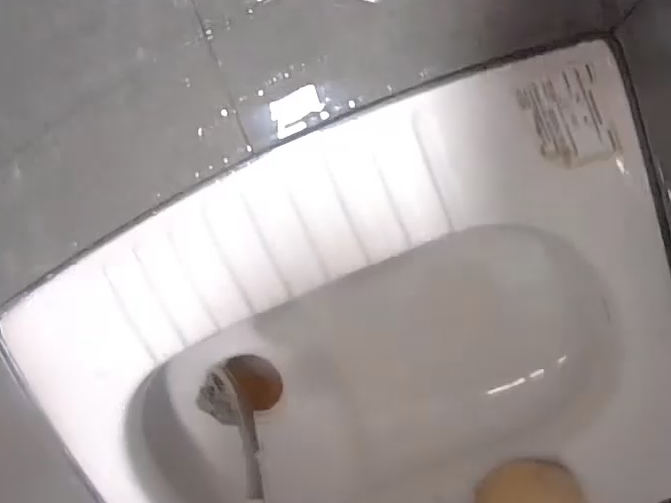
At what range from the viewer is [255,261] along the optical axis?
475mm

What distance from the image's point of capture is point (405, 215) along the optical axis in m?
0.45

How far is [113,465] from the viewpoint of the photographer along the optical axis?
529 mm

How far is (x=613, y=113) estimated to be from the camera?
412 mm

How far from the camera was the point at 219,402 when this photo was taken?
1.523ft

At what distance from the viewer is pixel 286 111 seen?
436mm

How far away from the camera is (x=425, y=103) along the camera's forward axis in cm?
42.6
